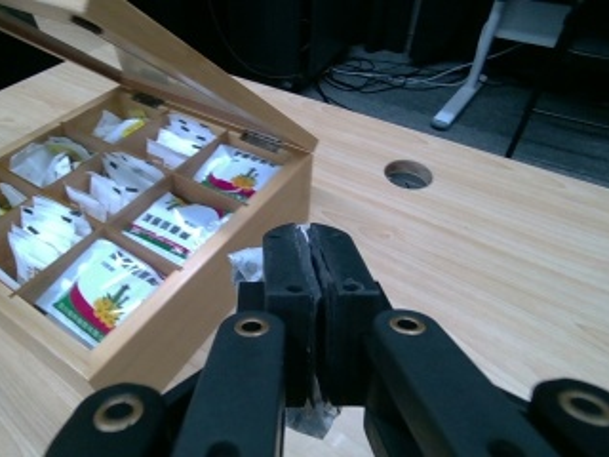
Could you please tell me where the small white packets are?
The small white packets are in the compartments of the wooden box.

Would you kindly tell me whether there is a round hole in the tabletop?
Yes, there is a round hole in the tabletop.

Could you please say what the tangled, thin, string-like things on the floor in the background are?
They are cables lying on the floor.

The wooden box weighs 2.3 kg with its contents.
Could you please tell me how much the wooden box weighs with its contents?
The wooden box weighs 2.3 kg with its contents.

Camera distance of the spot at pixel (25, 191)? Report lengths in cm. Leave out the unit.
30.0

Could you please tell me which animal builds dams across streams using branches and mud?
The beaver.

